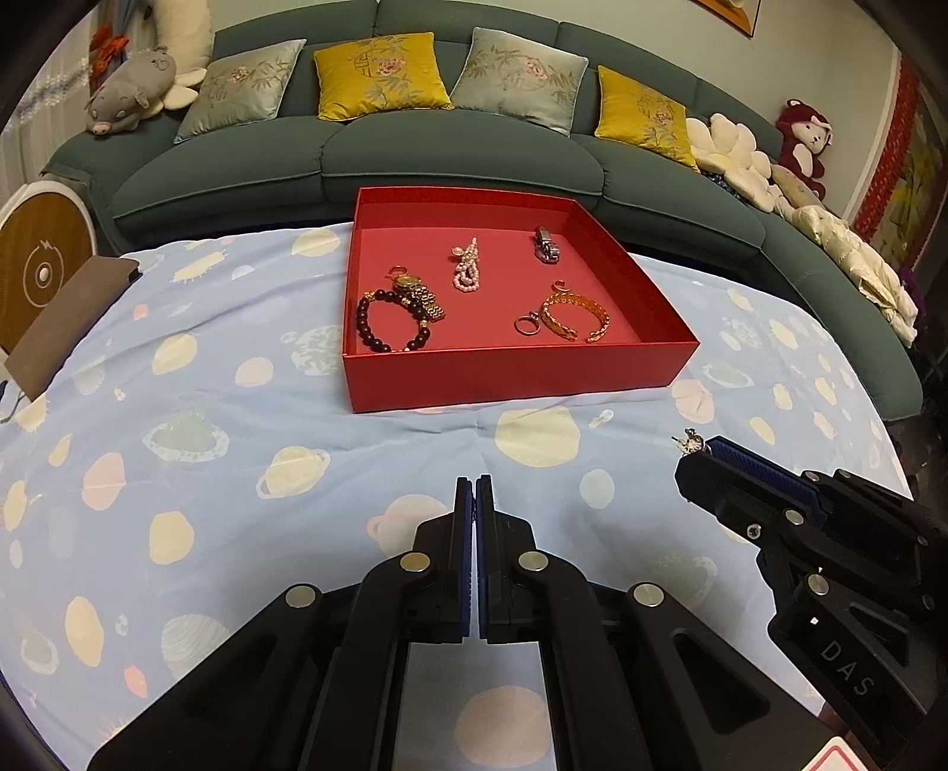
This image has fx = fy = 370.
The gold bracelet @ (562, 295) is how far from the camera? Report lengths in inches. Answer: 12.2 inches
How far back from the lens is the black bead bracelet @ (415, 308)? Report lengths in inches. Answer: 10.7 inches
